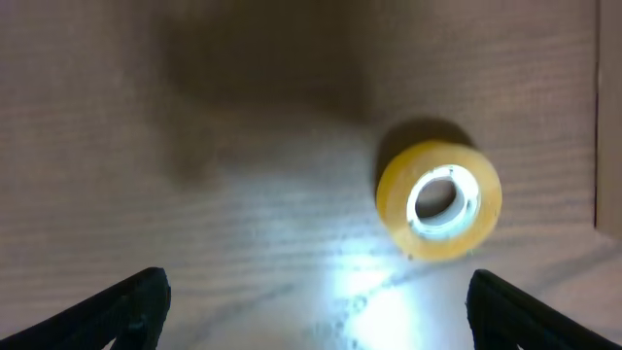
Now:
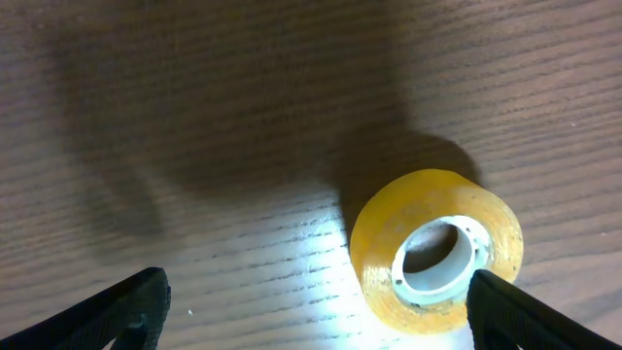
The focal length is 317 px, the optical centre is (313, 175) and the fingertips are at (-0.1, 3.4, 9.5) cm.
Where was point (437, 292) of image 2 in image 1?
[440, 227]
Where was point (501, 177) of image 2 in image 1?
[490, 153]
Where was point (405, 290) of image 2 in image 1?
[416, 221]
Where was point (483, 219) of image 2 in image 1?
[474, 171]
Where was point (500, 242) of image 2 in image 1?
[485, 192]
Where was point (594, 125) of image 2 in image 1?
[558, 122]
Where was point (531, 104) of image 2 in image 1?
[513, 101]
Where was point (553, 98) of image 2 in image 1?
[529, 99]
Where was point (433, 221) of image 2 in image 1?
[438, 169]
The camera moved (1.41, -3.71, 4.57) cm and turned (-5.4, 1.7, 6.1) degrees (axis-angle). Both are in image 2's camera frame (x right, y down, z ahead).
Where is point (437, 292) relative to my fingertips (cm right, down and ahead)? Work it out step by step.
Match in image 1: (440, 227)
Lens distortion: small
Without the rotation = (440, 227) rotated by (5.4, -1.7, -6.1) degrees = (431, 183)
Shift in y = 183 − 292 = -109 px
Pixels from centre = 183 − 175 = 8 px
Depth = (focal length × move down − pixels from centre × move ahead) / shift = (317 × (-3.71) − 8 × 4.57) / (-109) = (-1176.07 − 36.56) / (-109) = -1212.63 / (-109) = 11.1 cm
Right of the camera = (x − centre x) × depth / focal length = (437 − 313) × 11.1 / 317 = 4.3 cm
Down from the camera = (y − centre y) × depth / focal length = (292 − 175) × 11.1 / 317 = 4.1 cm
Offset = (right, down, depth) − fingertips = (4.3, 4.1, 11.1) − (-0.1, 3.4, 9.5) = (4.4, 0.7, 1.6) cm
Between the fingers? maybe
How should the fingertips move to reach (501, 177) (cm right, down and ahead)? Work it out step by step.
Match in image 1: (490, 153)
Lens distortion: small
Without the rotation = (490, 153) rotated by (5.4, -1.7, -6.1) degrees = (475, 105)
Shift in y = 105 − 177 = -72 px
Pixels from centre = 105 − 175 = -70 px
Depth = (focal length × move down − pixels from centre × move ahead) / shift = (317 × (-3.71) − (-70) × 4.57) / (-72) = (-1176.07 − (-319.9)) / (-72) = -856.17 / (-72) = 11.9 cm
Right of the camera = (x − centre x) × depth / focal length = (501 − 313) × 11.9 / 317 = 7.1 cm
Down from the camera = (y − centre y) × depth / focal length = (177 − 175) × 11.9 / 317 = 0.1 cm
Offset = (right, down, depth) − fingertips = (7.1, 0.1, 11.9) − (-0.1, 3.4, 9.5) = (7.2, -3.3, 2.4) cm
Between the fingers? no
